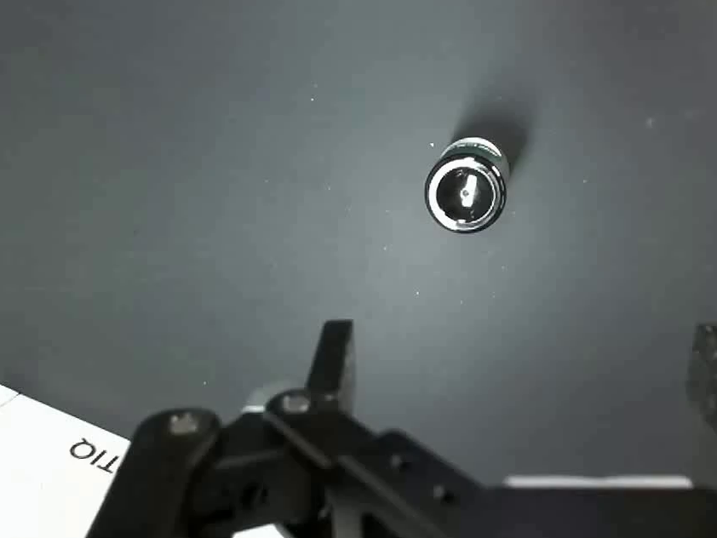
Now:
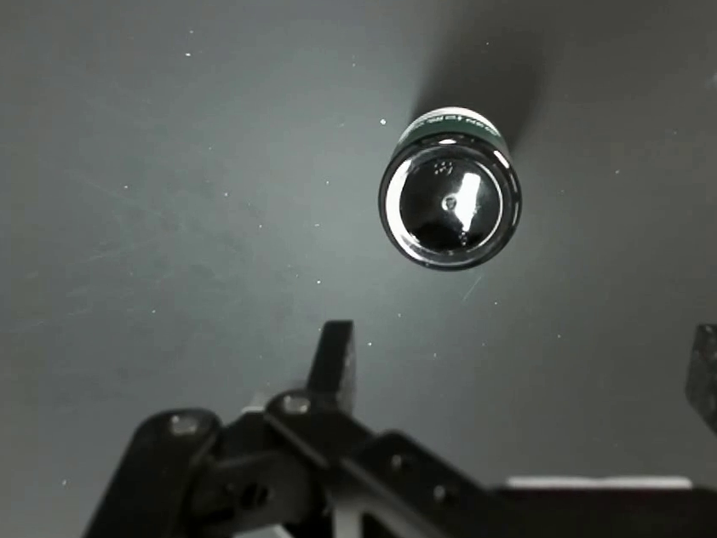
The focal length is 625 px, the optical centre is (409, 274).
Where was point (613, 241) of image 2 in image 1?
[584, 229]
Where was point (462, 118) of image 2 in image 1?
[477, 145]
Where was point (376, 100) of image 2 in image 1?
[428, 131]
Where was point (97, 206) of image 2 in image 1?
[245, 193]
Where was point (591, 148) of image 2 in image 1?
[568, 166]
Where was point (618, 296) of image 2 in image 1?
[588, 268]
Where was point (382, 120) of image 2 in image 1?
[432, 144]
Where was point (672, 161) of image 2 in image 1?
[622, 176]
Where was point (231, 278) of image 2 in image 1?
[327, 245]
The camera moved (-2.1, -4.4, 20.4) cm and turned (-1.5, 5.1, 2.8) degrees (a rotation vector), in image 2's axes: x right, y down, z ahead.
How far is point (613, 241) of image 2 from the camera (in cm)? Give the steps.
Same point in image 1: (584, 229)
Lens distortion: small
Corrected for the turn = (584, 229) rotated by (1.5, -5.1, -2.8) degrees = (523, 207)
Disparity in x = 523 - 613 = -90 px
Pixels from centre = 523 - 409 = 114 px
Depth = (focal length · move right - pixels from centre · move ahead) / disparity = (625 · (-2.1) - 114 · 20.4) / (-90) = (-1312.5 - 2325.6) / (-90) = -3638.1 / (-90) = 40.4 cm
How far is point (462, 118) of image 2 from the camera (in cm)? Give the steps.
Same point in image 1: (477, 145)
Lens distortion: small
Corrected for the turn = (477, 145) rotated by (1.5, -5.1, -2.8) degrees = (415, 127)
Disparity in x = 415 - 462 = -47 px
Pixels from centre = 415 - 409 = 6 px
Depth = (focal length · move right - pixels from centre · move ahead) / disparity = (625 · (-2.1) - 6 · 20.4) / (-47) = (-1312.5 - 122.4) / (-47) = -1434.9 / (-47) = 30.5 cm
